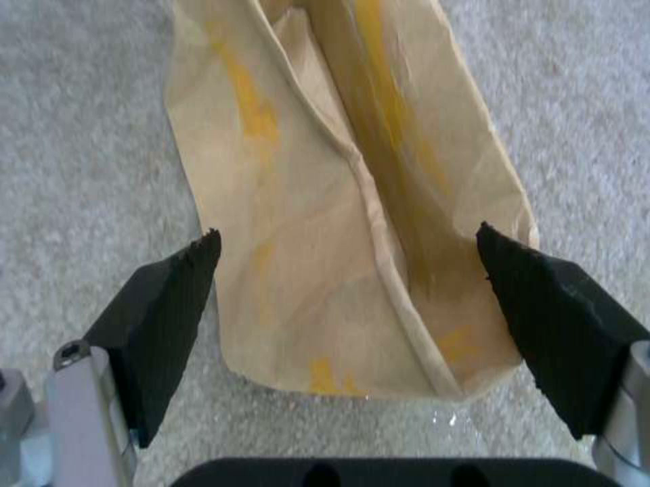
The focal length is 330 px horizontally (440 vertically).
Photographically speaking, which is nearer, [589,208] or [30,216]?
[30,216]

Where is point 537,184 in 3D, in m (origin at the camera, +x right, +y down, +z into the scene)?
(0.140, -0.026, 0.219)

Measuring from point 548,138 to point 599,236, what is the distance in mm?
60

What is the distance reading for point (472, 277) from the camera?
0.130 metres

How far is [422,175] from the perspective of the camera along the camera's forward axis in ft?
0.458

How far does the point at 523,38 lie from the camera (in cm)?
25.0

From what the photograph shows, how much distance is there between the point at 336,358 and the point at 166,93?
0.125 meters

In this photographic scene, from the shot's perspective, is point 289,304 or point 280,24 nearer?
point 289,304

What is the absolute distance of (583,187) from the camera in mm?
230

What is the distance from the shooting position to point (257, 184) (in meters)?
0.149

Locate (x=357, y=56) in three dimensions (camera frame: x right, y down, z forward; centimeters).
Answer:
(1.4, -6.4, 15.4)

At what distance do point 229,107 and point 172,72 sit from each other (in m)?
0.031

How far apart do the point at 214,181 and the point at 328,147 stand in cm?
5.8

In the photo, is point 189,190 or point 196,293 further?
point 189,190

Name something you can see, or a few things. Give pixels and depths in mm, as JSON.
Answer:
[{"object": "bag", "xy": [318, 195], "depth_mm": 136}]

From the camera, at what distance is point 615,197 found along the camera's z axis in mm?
236

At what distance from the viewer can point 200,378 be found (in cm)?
13.8

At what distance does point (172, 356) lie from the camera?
91 mm
